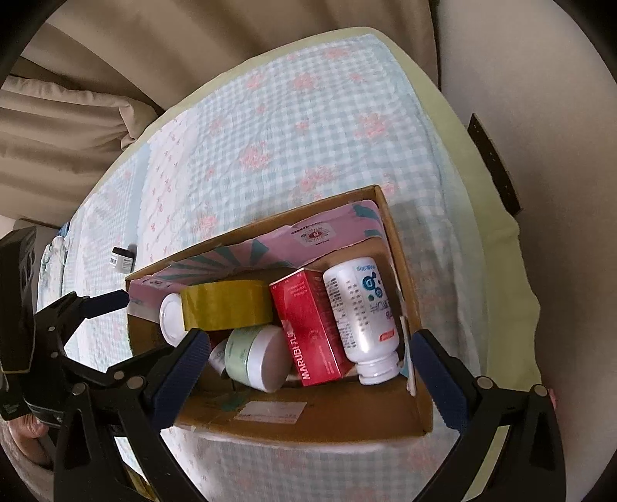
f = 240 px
Q1. Where along the depth axis is the spot at pixel x=108, y=259, counting from the camera in centimeters? Use a full sentence.
A1. The range from the camera to the spot at pixel x=108, y=259 is 45.7 centimeters.

Q2. Is the spot at pixel x=132, y=153 at less than 100 centimeters from the camera?
A2. yes

Q3. please estimate depth for the spot at pixel x=219, y=81
I need it in centimeters. Use a full sentence.
A3. Looking through the camera, the spot at pixel x=219, y=81 is about 41.8 centimeters away.

Q4. depth from camera for the spot at pixel x=157, y=165
I need it in centimeters. Use a full sentence.
A4. The distance from the camera to the spot at pixel x=157, y=165 is 42.6 centimeters.

Q5. Which is further into the scene, the spot at pixel x=185, y=421 or the spot at pixel x=321, y=66? Use a full sentence.
A5. For the spot at pixel x=185, y=421 versus the spot at pixel x=321, y=66, the deeper object is the spot at pixel x=321, y=66.

Q6. Distance between the spot at pixel x=185, y=421 and the spot at pixel x=132, y=153 please
I need it in centimeters. Use a full sentence.
A6. The straight-line distance between the spot at pixel x=185, y=421 and the spot at pixel x=132, y=153 is 72.6 centimeters.

Q7. Work out how far the spot at pixel x=157, y=165 is from the spot at pixel x=108, y=259. I need it in centimeters. Reply in plain English.
A7. Straight-line distance, the spot at pixel x=157, y=165 to the spot at pixel x=108, y=259: 28.0 centimeters.

